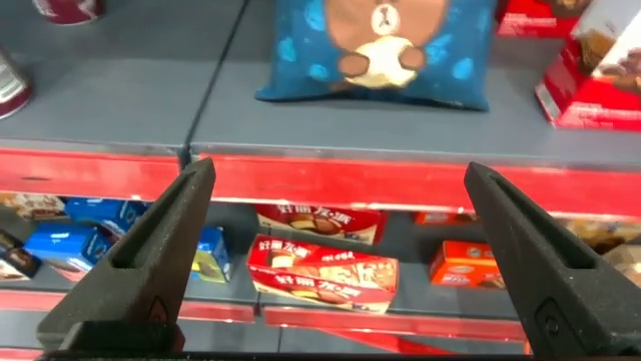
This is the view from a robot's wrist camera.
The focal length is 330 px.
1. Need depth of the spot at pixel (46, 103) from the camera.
300 millimeters.
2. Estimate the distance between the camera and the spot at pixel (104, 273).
72 millimeters.
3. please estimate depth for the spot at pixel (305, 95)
284 millimeters.
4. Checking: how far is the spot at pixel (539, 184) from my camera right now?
259 millimeters.
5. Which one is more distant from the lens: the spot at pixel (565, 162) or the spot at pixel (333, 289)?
The spot at pixel (333, 289).
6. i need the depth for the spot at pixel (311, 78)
266 millimeters.
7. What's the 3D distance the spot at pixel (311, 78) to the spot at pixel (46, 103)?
253 millimeters.
